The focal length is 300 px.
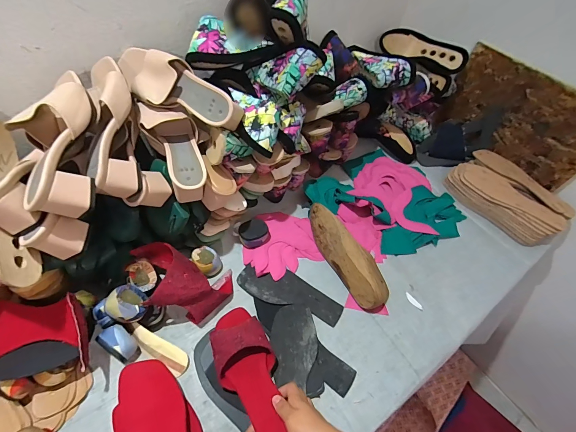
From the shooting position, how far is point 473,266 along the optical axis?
26.01 inches

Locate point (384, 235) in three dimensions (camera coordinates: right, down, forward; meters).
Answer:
(0.220, 0.045, 0.684)

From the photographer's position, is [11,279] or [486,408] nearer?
[11,279]

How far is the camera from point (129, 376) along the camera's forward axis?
439mm

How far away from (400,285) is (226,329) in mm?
358

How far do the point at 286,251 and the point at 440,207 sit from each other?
40.9 cm

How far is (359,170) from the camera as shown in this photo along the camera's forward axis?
0.82 metres

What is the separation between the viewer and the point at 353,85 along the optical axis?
665 millimetres

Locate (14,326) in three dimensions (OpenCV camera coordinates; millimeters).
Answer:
(-406, 165, 434)

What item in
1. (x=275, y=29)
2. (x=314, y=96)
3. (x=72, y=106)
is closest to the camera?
(x=72, y=106)

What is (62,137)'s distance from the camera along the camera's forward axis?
385 millimetres

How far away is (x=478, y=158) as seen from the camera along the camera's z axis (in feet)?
2.67

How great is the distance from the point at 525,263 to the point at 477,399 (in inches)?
31.86

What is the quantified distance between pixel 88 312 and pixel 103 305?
1.16 inches

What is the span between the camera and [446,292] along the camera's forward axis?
62.1cm

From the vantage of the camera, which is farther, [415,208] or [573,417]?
[573,417]

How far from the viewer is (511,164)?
0.80m

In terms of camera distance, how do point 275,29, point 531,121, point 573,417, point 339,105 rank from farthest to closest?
point 573,417 → point 531,121 → point 339,105 → point 275,29

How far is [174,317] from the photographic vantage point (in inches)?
21.45

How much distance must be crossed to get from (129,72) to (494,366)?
159.2 cm

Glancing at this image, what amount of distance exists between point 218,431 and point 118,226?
0.36 metres

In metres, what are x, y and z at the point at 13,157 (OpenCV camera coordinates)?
(-0.416, -0.089, 0.444)
